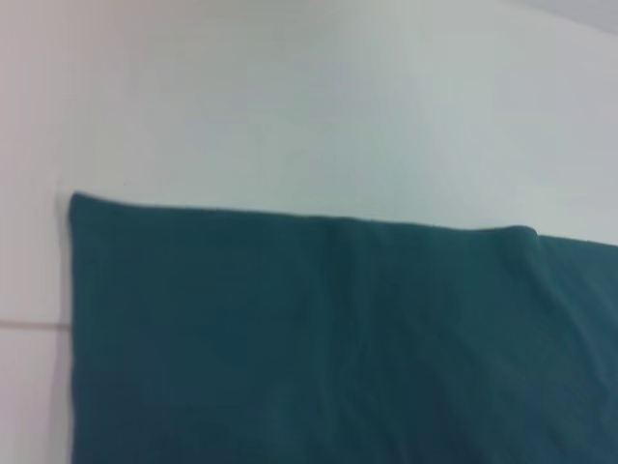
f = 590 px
Need depth of the shirt near (318, 349) from the camera. In inches, please. -> Around 13.5 in
what's the gap in depth from pixel (232, 218) to pixel (600, 200)
In inches, please. -> Around 7.7 in
Given 7 in, is pixel (44, 305) nearer the camera than that? -> No
depth check: pixel (579, 266) beyond pixel (217, 374)? -> Yes
Going by depth from the camera, is pixel (403, 150) the nearer one relative to pixel (30, 306)? -> No
